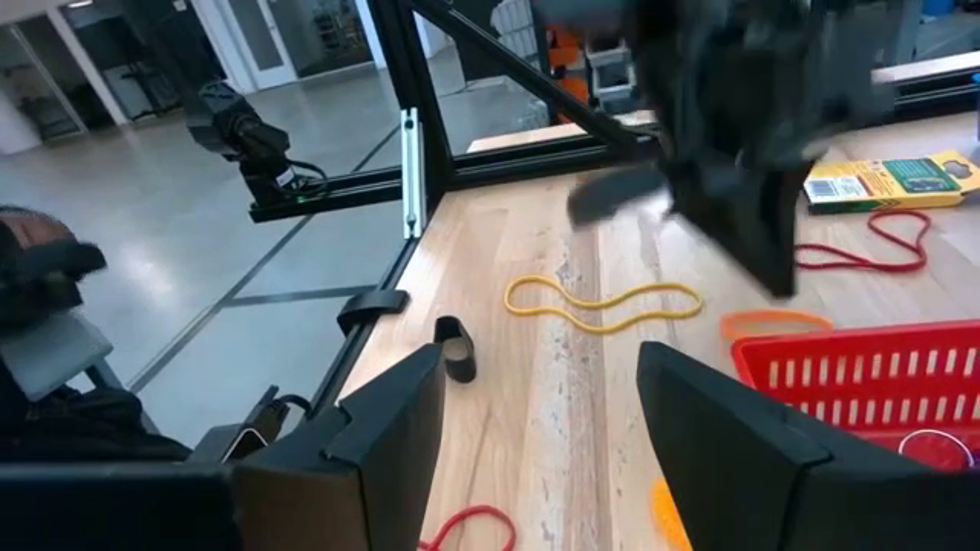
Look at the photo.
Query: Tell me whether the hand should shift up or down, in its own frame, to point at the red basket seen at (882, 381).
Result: down
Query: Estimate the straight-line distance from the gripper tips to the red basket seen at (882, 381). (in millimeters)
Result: approx. 207 millimeters
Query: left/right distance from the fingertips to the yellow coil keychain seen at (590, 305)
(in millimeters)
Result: 62 millimeters right
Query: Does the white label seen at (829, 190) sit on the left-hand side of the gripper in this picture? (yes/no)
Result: no
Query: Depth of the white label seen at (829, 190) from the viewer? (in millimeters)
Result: approx. 403 millimeters
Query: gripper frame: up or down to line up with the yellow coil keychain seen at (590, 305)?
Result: down
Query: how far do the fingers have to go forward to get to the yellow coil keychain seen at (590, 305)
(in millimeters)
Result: approx. 242 millimeters
